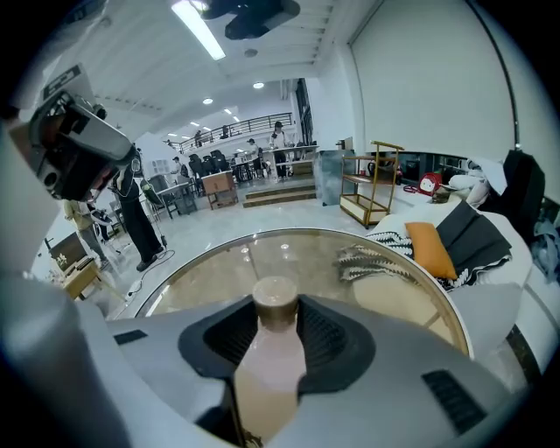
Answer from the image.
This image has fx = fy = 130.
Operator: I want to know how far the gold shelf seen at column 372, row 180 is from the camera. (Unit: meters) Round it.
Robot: 1.0
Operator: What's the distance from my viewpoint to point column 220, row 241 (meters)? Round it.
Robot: 1.4
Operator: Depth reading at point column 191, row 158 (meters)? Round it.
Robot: 2.8
